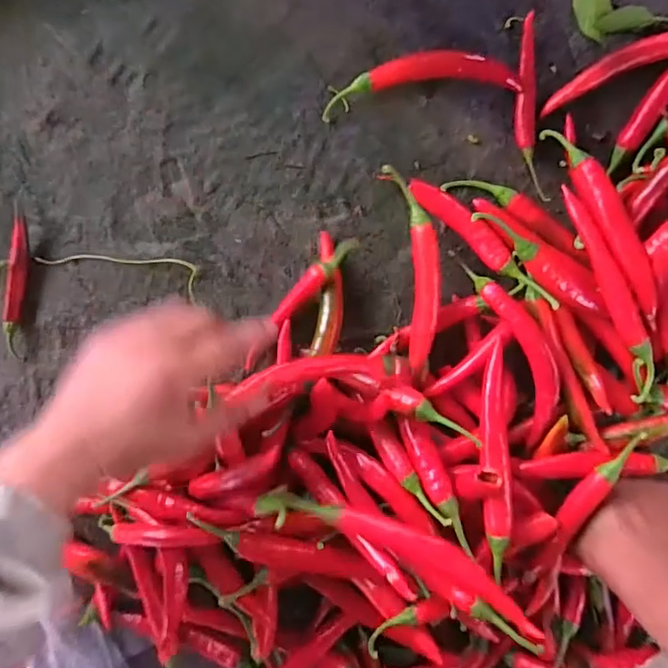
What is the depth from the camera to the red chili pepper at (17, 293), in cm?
45.5
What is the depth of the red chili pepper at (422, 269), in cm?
41.0
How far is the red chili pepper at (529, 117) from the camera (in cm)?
40.3
